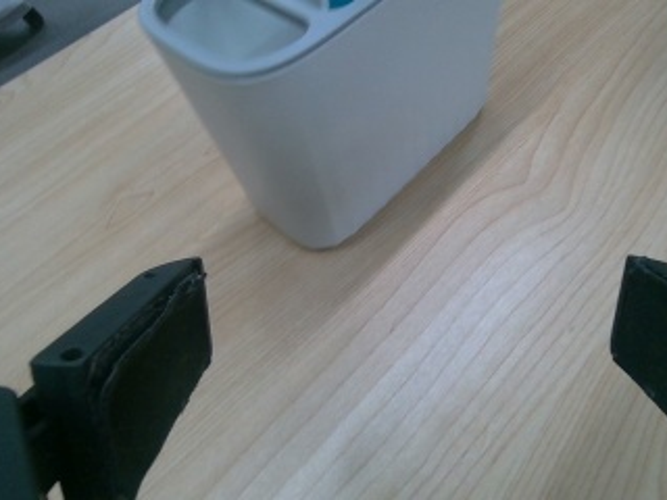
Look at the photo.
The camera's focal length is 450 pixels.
Q1. Is the point at (276, 144) or is the point at (284, 232) the farther one from the camera? Tell me briefly.
A1. The point at (284, 232) is further away.

Q2. distance from camera to the point at (51, 171)? Roughly is fine. Tell me briefly.
A2. The point at (51, 171) sits about 296 millimeters away.

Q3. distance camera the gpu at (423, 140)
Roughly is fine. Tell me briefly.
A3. I don't see the gpu anywhere in the frame.

Q4. What's the depth to the holder at (326, 103)? Roughly is fine. Tell me briefly.
A4. It's 156 millimeters away.

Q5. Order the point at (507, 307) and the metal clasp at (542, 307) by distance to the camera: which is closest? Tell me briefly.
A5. There isn't a metal clasp in this view.

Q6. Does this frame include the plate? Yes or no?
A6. No.

